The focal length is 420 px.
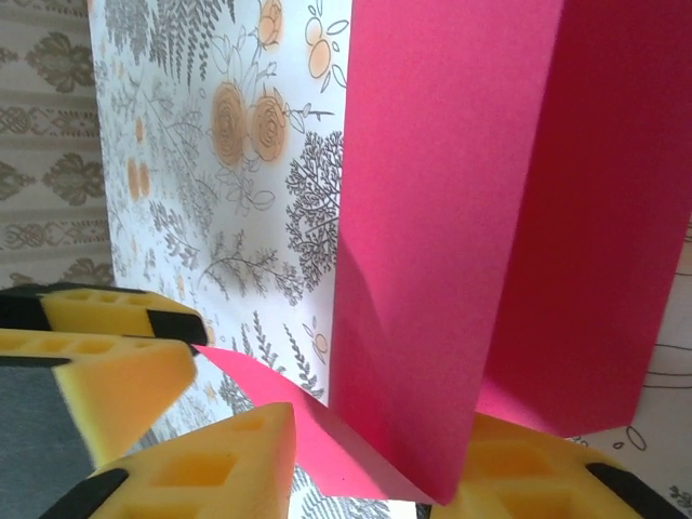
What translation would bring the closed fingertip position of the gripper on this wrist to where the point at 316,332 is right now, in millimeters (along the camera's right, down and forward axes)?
(-14, -7, 73)

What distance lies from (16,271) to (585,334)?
0.65 m

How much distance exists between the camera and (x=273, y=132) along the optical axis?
0.17m

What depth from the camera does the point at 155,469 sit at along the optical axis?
63mm

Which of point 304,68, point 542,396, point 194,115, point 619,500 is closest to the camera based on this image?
point 619,500

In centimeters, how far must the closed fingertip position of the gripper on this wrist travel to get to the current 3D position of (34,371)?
8.8

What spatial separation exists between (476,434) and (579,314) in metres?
0.03

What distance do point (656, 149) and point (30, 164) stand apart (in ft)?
2.09

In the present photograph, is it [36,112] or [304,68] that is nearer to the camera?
[304,68]

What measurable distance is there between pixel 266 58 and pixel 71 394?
13.6cm

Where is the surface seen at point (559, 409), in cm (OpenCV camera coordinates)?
(4.0, 2.9, 8.0)

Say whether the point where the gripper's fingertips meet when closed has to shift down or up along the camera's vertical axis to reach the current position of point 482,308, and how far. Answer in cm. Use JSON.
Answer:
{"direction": "up", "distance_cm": 2.9}

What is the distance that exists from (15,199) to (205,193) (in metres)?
0.43

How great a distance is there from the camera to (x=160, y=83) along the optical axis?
0.914 ft

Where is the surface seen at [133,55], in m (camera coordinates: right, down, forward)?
(-0.166, -0.157, 0.322)

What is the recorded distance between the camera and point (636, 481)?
0.06 metres

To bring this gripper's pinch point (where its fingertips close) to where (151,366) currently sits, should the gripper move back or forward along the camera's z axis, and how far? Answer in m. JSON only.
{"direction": "forward", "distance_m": 0.040}

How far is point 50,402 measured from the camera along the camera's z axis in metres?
0.11

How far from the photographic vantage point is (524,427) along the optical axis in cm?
7.4

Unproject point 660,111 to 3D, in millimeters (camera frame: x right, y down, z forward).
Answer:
(48, -23, 64)

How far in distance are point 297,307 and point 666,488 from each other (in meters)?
0.13

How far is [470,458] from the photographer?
0.217 ft

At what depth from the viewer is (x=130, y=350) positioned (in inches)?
5.13

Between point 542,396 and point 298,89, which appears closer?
point 542,396

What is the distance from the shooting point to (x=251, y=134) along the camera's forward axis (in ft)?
0.61

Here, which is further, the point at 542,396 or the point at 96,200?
the point at 96,200

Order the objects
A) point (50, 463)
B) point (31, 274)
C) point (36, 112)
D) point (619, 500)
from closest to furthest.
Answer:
point (619, 500) → point (50, 463) → point (36, 112) → point (31, 274)
